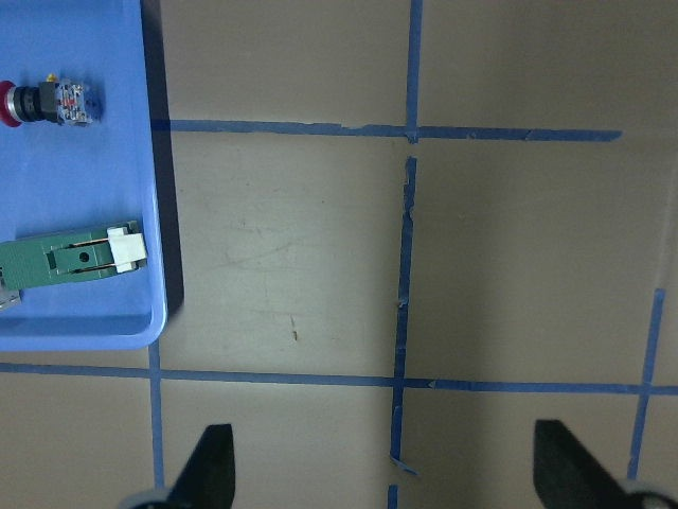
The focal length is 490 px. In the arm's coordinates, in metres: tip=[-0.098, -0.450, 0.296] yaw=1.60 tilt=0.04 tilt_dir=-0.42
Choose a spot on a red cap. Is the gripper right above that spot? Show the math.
Red cap: pixel (5, 85)
Going straight down, the gripper lands at: (362, 270)
Error right in the picture ≈ -0.298 m
Error up in the picture ≈ 0.170 m
Picture right, in the arm's axes = (cos(yaw), sin(yaw)) = (cos(1.60), sin(1.60)) = (-0.029, 1.000)
Picture up, in the arm's axes = (-sin(yaw), cos(yaw)) = (-1.000, -0.029)
Move = error right * picture right + error up * picture up = -0.298 * (-0.029, 1.000) + 0.170 * (-1.000, -0.029) = (-0.161, -0.303) m
Target = tip + move = (-0.098, -0.450) + (-0.161, -0.303) = (-0.259, -0.753) m
Length of the move = sqrt((-0.161)^2 + (-0.303)^2) = 0.343 m
Lined up (within 0.02 m)? 0.343 >= 0.02, so no
